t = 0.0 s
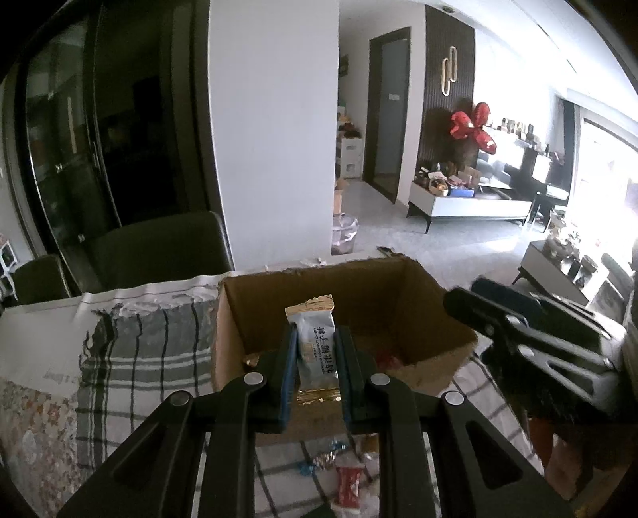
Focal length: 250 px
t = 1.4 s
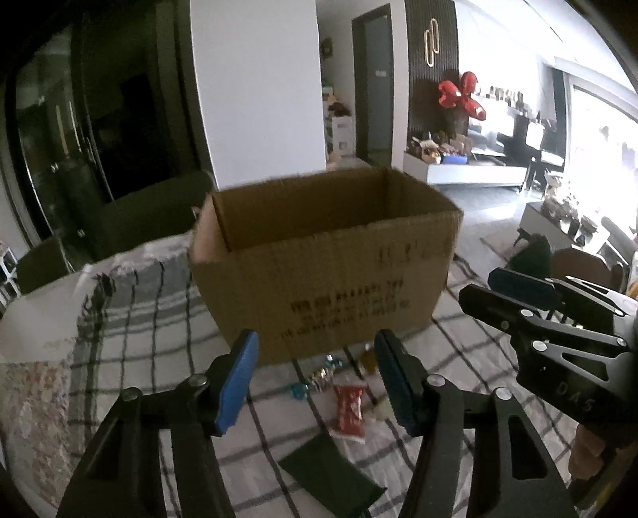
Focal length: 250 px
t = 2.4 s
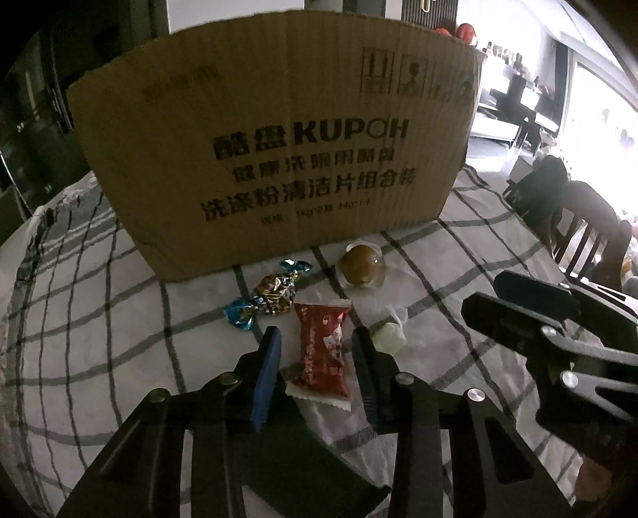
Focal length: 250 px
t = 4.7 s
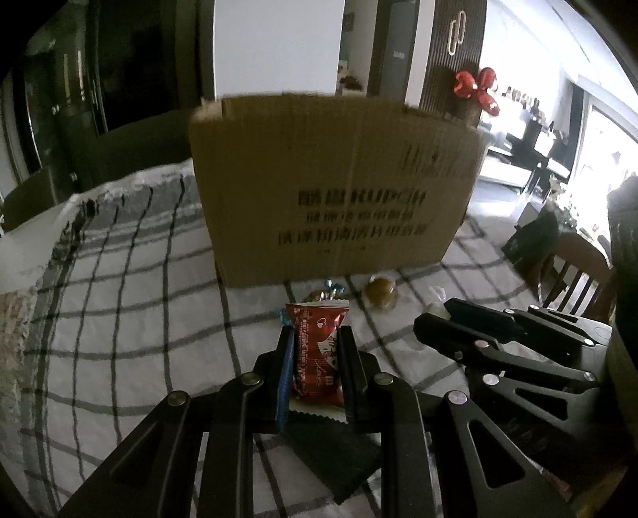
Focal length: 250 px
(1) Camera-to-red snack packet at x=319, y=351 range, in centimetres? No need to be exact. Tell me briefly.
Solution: Maybe 11 cm.
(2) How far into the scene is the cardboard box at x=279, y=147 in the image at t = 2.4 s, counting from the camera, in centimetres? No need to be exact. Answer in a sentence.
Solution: I'd say 11 cm.
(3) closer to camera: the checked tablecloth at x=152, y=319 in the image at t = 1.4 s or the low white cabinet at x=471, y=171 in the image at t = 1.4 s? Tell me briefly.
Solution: The checked tablecloth, by the look of it.
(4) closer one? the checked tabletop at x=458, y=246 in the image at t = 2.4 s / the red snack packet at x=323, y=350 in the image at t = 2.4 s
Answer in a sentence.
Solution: It's the red snack packet.
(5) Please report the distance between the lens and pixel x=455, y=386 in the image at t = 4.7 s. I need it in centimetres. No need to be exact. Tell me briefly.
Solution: Roughly 16 cm.
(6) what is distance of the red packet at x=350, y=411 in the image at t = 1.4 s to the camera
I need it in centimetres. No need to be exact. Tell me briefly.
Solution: Close to 20 cm.
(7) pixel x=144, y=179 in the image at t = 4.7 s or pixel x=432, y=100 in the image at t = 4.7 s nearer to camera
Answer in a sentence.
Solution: Pretty sure it's pixel x=144, y=179 in the image at t = 4.7 s.
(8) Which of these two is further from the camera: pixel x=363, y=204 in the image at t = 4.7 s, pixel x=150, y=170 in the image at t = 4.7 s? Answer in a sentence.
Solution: Pixel x=150, y=170 in the image at t = 4.7 s is further away.
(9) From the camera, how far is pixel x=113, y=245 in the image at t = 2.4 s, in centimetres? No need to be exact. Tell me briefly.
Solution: About 19 cm.
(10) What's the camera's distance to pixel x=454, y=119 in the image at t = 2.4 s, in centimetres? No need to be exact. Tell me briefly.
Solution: Around 11 cm.
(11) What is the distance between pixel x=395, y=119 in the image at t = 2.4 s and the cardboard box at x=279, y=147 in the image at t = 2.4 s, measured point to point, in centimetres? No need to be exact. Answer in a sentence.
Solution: It comes to 6 cm.
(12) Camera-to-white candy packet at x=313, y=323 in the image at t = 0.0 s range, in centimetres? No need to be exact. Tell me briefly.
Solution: Maybe 12 cm.
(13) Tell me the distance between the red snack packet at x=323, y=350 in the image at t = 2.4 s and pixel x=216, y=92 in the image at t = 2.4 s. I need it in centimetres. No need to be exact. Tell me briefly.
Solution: Estimated: 13 cm.
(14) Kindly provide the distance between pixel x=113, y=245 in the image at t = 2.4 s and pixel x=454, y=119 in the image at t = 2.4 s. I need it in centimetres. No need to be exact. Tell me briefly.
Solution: 31 cm or so.
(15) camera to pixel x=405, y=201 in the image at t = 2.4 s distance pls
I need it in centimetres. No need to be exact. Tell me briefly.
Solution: 16 cm.
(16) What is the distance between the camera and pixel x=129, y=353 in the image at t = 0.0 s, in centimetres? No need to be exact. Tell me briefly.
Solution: Close to 32 cm.
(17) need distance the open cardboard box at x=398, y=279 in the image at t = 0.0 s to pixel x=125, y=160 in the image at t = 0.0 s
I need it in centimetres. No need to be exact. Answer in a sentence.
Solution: It's about 146 cm.
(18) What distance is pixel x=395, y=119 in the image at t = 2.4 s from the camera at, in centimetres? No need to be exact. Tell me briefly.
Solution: 11 cm.
